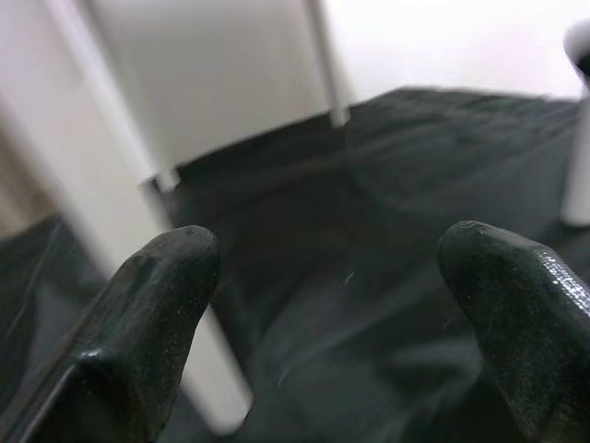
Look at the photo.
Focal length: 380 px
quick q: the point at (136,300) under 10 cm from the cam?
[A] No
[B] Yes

[B]

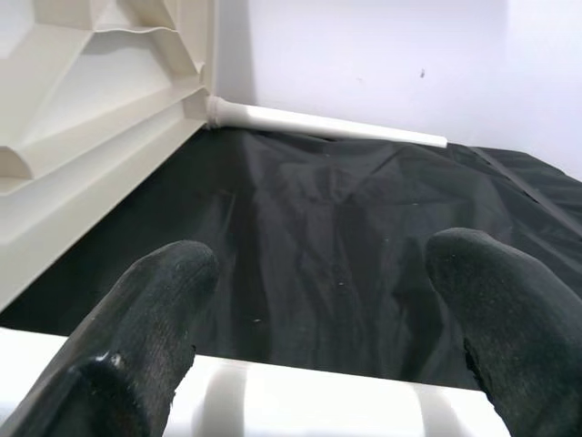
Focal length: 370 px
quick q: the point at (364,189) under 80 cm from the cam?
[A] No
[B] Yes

[B]

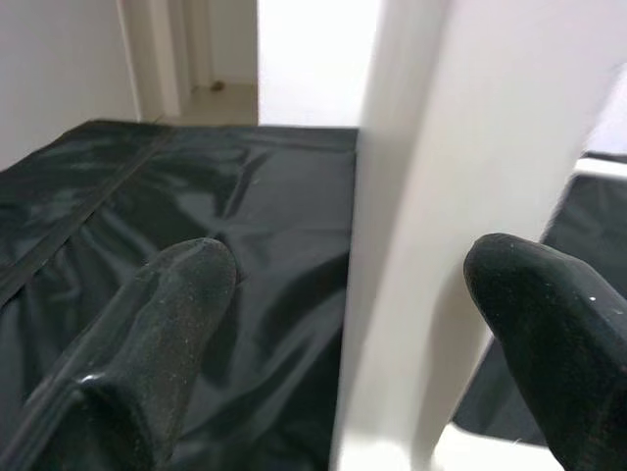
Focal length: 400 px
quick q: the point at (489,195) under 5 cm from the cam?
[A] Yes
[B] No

[B]

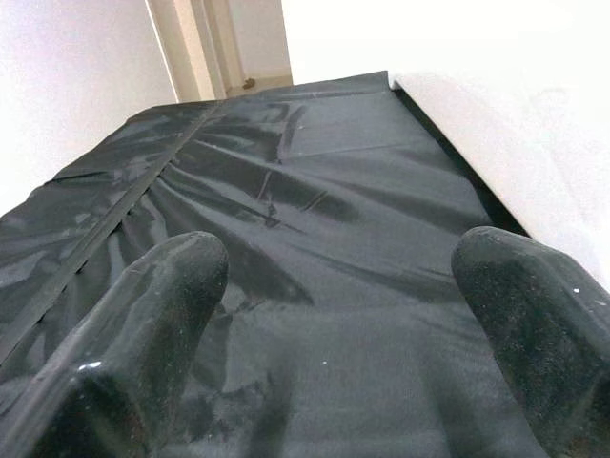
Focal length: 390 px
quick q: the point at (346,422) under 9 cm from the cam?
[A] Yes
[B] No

[B]

